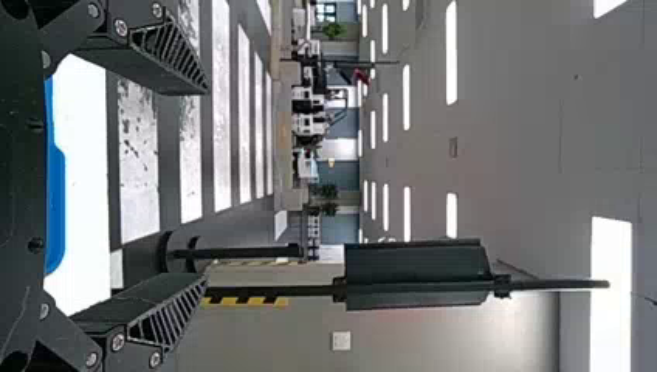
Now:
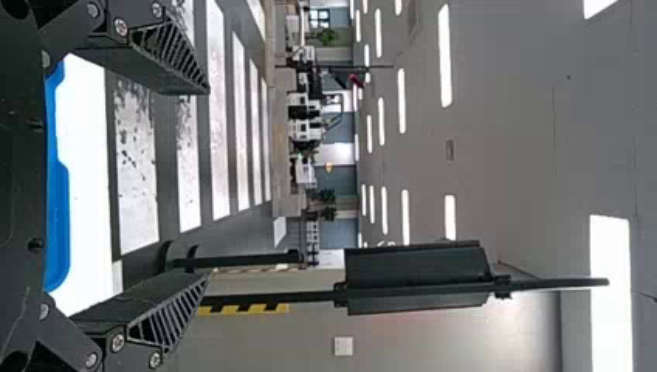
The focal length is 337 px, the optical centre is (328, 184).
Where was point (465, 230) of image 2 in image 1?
[466, 228]
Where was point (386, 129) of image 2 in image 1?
[390, 125]
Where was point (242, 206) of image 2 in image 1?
[244, 199]
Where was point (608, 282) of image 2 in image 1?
[608, 284]
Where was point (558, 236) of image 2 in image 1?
[560, 237]
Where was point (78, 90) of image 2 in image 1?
[79, 77]
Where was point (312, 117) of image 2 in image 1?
[316, 111]
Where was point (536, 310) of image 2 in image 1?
[536, 310]
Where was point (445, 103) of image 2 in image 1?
[450, 100]
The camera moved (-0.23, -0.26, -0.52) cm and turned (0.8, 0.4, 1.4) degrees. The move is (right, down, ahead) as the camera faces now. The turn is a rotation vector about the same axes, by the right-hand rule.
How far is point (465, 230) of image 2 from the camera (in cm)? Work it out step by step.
Match in image 1: (466, 228)
Lens distortion: small
Without the rotation = (466, 228) rotated by (-0.8, -0.4, -1.4) degrees = (465, 229)
Disparity in y = 229 - 230 = -1 px, too small to triangulate
Estimated depth ≈ 393.3 cm
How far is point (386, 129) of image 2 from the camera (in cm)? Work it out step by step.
Match in image 1: (390, 125)
Lens distortion: small
Without the rotation = (390, 125) rotated by (-0.8, -0.4, -1.4) degrees = (386, 128)
Disparity in y = 128 - 129 = -1 px, too small to triangulate
Estimated depth ≈ 840.9 cm
